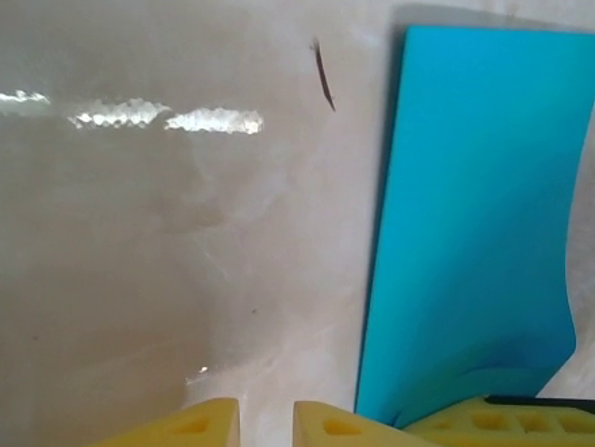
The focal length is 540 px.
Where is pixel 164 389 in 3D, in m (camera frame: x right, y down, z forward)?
(-0.023, 0.029, 0.092)

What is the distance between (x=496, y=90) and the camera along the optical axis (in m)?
0.130

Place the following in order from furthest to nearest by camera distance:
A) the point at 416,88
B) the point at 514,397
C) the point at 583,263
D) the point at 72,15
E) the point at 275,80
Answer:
the point at 583,263 → the point at 514,397 → the point at 416,88 → the point at 275,80 → the point at 72,15

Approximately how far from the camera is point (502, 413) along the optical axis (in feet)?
0.472

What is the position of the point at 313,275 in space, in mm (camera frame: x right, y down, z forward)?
(3, 11, 108)

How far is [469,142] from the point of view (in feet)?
0.425

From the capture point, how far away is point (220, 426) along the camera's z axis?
0.257ft

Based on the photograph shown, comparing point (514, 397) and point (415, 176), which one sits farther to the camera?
point (514, 397)

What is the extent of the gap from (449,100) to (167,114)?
0.068 meters

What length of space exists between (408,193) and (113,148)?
0.069m

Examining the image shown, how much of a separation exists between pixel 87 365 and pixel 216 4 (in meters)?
0.058

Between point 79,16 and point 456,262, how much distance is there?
0.108 m

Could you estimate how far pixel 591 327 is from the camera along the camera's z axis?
0.739 feet

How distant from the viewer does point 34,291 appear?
0.072 metres

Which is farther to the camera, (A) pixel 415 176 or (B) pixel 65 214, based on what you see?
(A) pixel 415 176

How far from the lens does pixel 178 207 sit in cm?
8.3

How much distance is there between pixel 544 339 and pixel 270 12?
16.2 cm

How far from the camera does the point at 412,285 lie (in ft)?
0.433

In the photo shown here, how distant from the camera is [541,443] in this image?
0.129 metres

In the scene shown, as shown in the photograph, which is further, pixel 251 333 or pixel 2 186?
pixel 251 333

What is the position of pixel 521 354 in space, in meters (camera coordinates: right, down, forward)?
(0.076, 0.045, 0.186)

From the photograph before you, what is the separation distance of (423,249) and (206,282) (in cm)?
6.1

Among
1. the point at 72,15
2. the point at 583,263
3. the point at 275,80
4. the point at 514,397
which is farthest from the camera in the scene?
the point at 583,263
